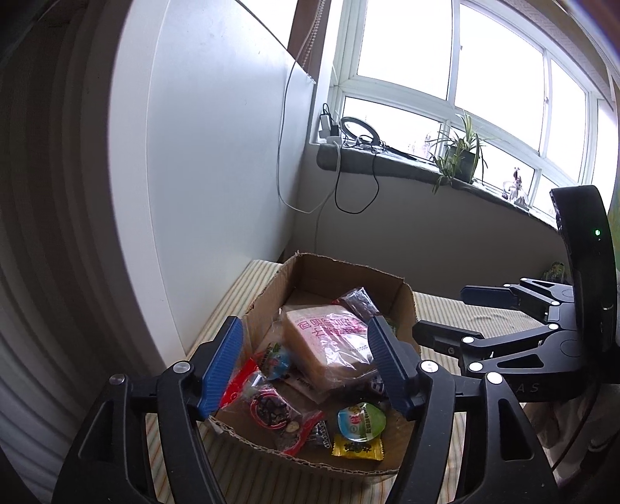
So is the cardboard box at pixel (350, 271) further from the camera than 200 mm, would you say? yes
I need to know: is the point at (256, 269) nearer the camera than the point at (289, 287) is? no
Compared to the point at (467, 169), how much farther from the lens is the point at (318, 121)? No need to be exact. Roughly 123 mm farther from the camera.
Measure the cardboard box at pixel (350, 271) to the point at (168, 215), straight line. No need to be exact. That's roughly 246 mm.
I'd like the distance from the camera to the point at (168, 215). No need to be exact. 179 mm or so.
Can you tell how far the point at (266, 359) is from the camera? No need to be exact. Depth: 223 mm.
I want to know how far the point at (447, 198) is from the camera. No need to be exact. Somewhere near 654 mm.
